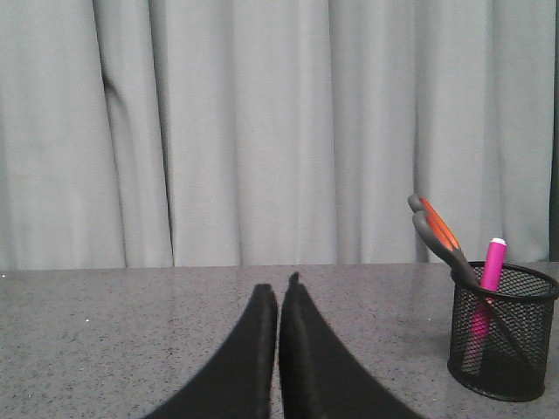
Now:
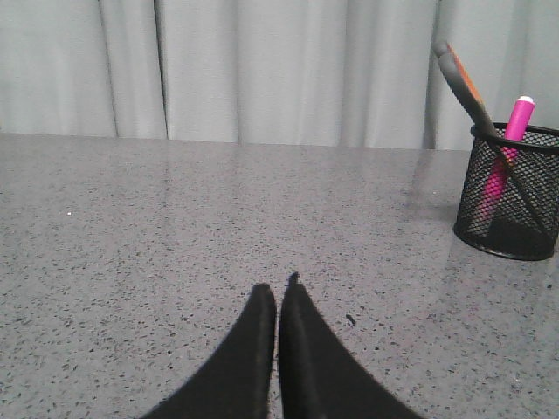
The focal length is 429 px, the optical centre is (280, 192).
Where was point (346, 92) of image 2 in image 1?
[339, 213]
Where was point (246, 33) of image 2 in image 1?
[245, 167]
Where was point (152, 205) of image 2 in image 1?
[158, 352]
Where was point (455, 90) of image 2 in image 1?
[430, 244]
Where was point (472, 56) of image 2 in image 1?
[452, 177]
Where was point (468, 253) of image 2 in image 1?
[462, 396]
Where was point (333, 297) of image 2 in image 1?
out of view
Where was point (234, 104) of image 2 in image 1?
[235, 230]
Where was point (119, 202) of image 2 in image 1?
[127, 349]
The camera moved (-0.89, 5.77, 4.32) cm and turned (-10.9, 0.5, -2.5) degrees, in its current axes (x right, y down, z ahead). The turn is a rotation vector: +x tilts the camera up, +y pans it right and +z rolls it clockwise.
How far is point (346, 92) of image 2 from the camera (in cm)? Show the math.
Same point in image 1: (339, 213)
Lens distortion: small
Without the rotation = (339, 213) rotated by (10.9, -0.5, 2.5) degrees = (336, 134)
Shift in y = 134 − 92 = 42 px
Pixels from centre = 134 − 192 = -58 px
Depth = (focal length × move down − pixels from centre × move ahead) / shift = (429 × 5.77 − (-58) × 4.32) / 42 = (2475.33 − (-250.56)) / 42 = 2725.89 / 42 = 64.9 cm
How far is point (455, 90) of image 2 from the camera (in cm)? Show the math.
Same point in image 1: (430, 244)
Lens distortion: small
Without the rotation = (430, 244) rotated by (10.9, -0.5, 2.5) degrees = (424, 168)
Shift in y = 168 − 90 = 78 px
Pixels from centre = 168 − 192 = -24 px
Depth = (focal length × move down − pixels from centre × move ahead) / shift = (429 × 5.77 − (-24) × 4.32) / 78 = (2475.33 − (-103.68)) / 78 = 2579.01 / 78 = 33.1 cm
